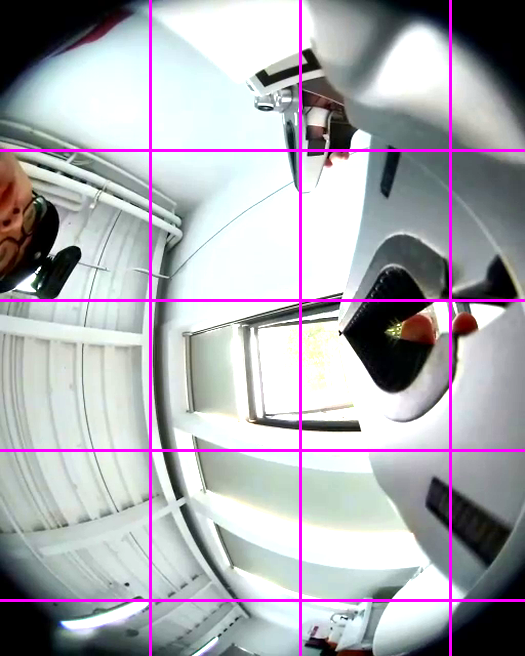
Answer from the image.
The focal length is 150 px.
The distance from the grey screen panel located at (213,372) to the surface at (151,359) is 0.60m.
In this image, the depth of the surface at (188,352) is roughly 1.38m.
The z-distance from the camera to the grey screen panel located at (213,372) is 1.21m.
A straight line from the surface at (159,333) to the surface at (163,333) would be 0.10m long.
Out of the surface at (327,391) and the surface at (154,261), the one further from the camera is the surface at (154,261).
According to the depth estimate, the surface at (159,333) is 1.38m from the camera.
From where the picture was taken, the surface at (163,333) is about 1.33m away.
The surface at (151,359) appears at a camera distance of 1.19m.
